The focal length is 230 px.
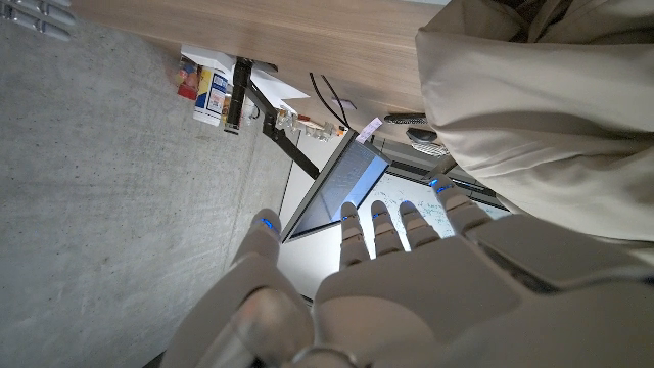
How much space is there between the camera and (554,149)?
0.580 feet

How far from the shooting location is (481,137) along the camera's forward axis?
8.34 inches

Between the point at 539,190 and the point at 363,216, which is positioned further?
the point at 363,216

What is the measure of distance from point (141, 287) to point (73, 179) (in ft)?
2.036

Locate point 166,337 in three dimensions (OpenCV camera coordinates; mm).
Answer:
(-1014, 819, 1417)

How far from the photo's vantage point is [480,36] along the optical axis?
8.15 inches

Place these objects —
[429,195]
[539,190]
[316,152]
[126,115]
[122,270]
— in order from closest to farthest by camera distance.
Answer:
1. [539,190]
2. [126,115]
3. [122,270]
4. [429,195]
5. [316,152]

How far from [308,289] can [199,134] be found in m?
1.849

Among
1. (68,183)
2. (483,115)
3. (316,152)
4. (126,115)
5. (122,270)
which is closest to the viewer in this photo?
(483,115)

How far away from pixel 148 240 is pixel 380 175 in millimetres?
1198

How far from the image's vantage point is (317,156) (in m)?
2.389

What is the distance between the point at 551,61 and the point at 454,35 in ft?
0.228

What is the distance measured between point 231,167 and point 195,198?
317mm

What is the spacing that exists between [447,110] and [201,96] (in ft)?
3.359

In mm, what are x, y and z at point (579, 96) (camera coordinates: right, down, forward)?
(174, -63, 156)

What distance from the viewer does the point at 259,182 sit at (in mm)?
1953

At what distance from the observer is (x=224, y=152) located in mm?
1452

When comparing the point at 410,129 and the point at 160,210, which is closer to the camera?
the point at 410,129

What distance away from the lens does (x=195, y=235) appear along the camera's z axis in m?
1.421

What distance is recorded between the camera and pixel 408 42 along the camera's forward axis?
33.6 cm

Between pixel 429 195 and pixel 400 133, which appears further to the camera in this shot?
pixel 429 195

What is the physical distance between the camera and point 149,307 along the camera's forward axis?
4.054ft

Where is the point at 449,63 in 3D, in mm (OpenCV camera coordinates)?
(104, -104, 195)
